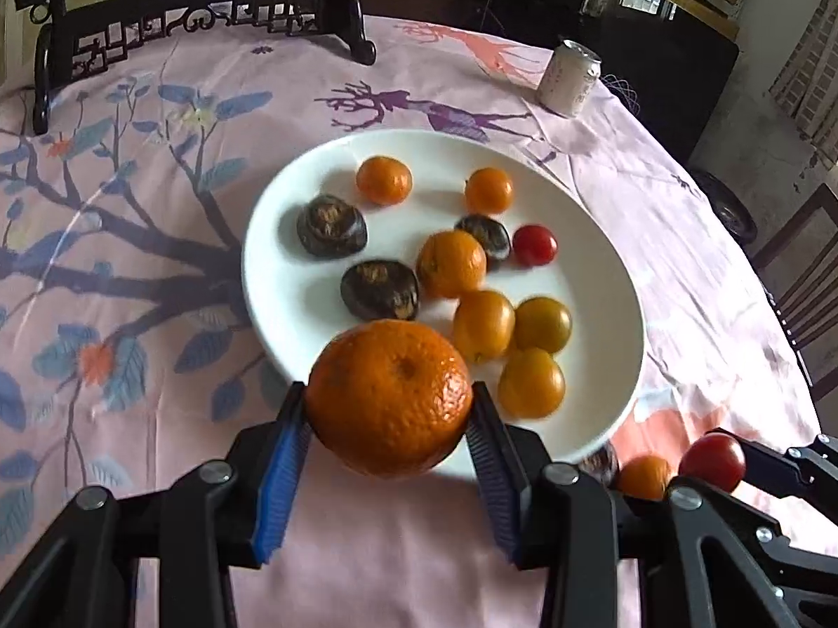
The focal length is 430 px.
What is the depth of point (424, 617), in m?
0.153
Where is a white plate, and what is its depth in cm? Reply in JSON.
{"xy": [299, 312], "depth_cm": 22.6}
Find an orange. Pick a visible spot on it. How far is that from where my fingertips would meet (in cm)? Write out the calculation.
Where the fingertips would meet: at (386, 393), depth ≈ 13.1 cm
Orange: at (388, 398), depth ≈ 9.8 cm
Ahead = object depth - fingertip depth = 9.8 - 13.1 = -3.3 cm
Right of the fingertips ≈ 0.1 cm
Down from the fingertips ≈ -0.7 cm
Distance = √(ahead² + right² + down²) = √((-3.3)² + 0.1² + (-0.7)²) = 3.4 cm
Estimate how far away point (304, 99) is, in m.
0.375
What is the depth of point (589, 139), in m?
0.440
